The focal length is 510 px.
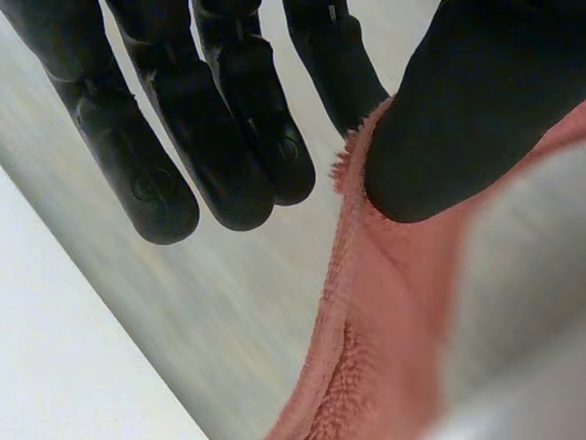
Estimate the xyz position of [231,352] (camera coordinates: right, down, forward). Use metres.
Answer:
(-0.073, 0.159, 0.599)

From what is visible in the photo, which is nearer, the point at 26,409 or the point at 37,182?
the point at 26,409

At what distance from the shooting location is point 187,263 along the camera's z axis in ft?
2.005

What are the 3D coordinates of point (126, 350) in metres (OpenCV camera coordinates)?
(-0.198, 0.156, 0.596)

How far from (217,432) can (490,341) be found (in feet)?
1.109

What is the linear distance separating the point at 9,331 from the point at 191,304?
19.4 centimetres

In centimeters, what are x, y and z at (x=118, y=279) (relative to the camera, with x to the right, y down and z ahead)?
(-21.5, 7.3, 62.0)

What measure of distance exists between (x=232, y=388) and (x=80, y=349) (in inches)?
7.05

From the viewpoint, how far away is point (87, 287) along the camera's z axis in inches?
24.34

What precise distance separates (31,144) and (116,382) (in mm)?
323

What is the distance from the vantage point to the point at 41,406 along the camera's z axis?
49.4cm

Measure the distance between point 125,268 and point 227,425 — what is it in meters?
0.227

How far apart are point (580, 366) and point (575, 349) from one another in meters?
0.019

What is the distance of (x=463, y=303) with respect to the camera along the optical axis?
57.3 centimetres

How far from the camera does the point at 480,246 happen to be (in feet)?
1.885

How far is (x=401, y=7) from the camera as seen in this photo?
604mm

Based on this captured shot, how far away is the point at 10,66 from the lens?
660mm

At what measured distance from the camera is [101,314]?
606 millimetres

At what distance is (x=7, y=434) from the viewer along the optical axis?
46.0cm

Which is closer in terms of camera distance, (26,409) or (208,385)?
(26,409)
